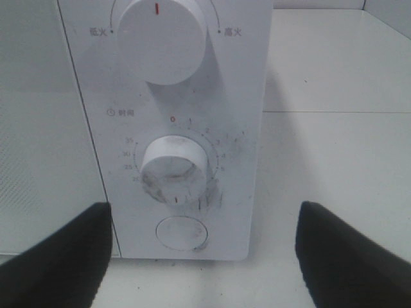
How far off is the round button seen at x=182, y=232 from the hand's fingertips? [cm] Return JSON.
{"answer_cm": 10.6}
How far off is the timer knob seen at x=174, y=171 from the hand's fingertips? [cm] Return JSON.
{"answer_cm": 5.3}
